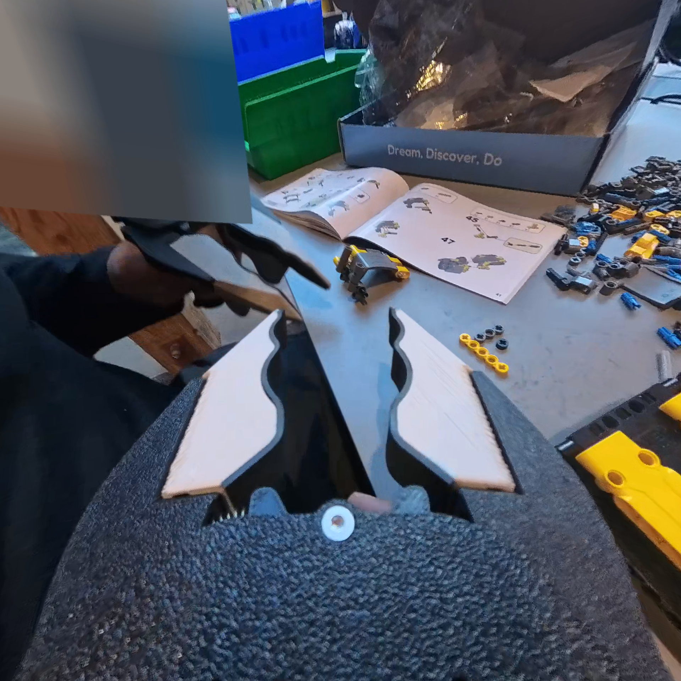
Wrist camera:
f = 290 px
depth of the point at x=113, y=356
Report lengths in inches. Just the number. 51.5
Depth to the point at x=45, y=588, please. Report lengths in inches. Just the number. 4.7
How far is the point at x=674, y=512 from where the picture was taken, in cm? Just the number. 10.1
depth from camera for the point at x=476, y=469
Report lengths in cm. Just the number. 6.5
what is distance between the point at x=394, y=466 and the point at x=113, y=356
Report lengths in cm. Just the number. 162.2
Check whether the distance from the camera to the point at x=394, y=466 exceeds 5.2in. No.
